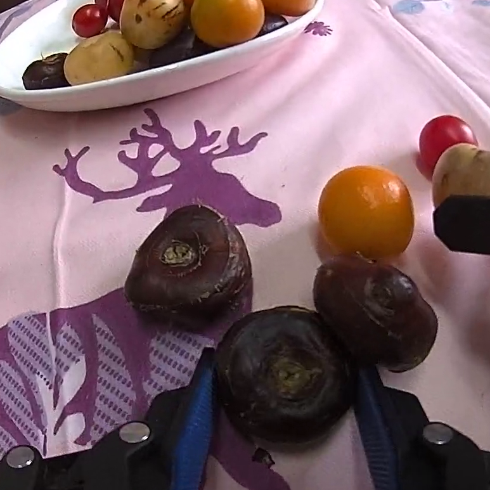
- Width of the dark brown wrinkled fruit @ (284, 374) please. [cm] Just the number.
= 3.8
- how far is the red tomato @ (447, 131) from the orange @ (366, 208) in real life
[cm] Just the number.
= 7.1
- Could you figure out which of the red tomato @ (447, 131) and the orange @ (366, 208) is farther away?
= red tomato
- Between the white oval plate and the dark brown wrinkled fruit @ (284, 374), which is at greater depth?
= white oval plate
